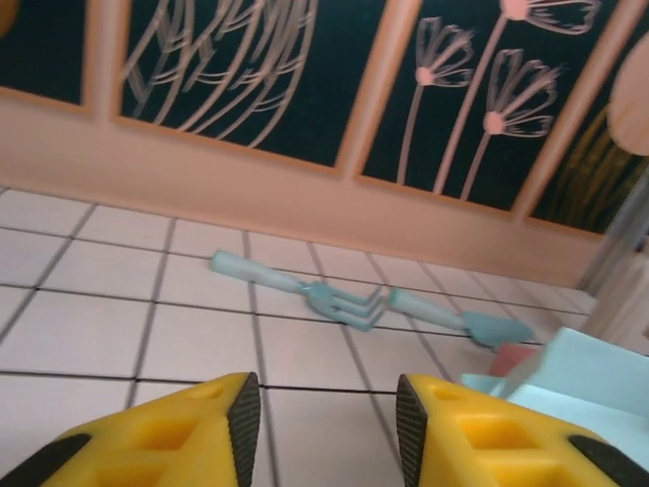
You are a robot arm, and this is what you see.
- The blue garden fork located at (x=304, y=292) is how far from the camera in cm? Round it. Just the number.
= 47
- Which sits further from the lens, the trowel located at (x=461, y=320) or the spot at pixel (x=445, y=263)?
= spot at pixel (x=445, y=263)
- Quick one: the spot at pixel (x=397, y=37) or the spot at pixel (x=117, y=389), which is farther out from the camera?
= spot at pixel (x=397, y=37)
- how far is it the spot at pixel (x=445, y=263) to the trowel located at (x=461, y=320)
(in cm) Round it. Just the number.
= 23
